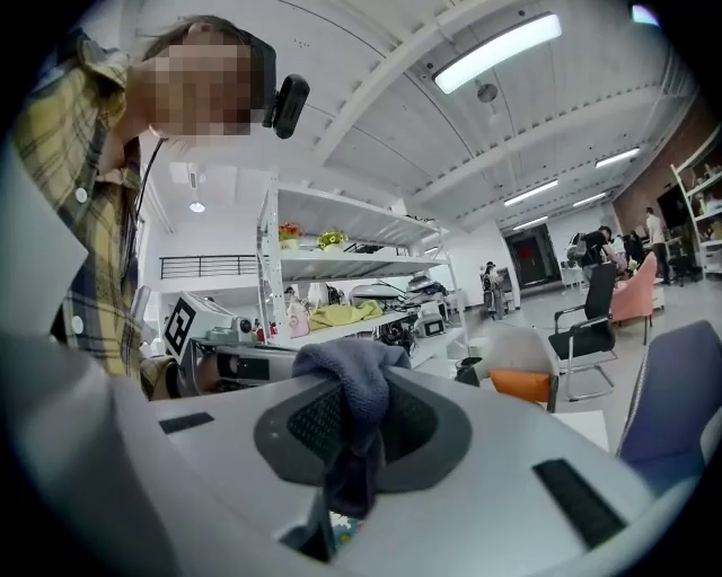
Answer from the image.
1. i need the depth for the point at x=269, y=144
~1.34 m
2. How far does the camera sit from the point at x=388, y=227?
~1.72 m
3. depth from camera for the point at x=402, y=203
~2.61 m
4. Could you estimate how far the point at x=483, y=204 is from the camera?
~3.58 m
